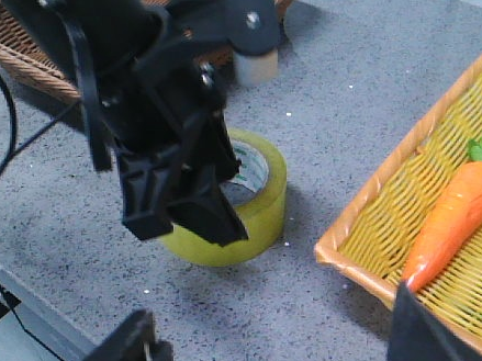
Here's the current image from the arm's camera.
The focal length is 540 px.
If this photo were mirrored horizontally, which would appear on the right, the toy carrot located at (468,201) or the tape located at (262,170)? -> the tape
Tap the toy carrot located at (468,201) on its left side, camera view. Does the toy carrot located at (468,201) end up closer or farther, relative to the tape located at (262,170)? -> farther
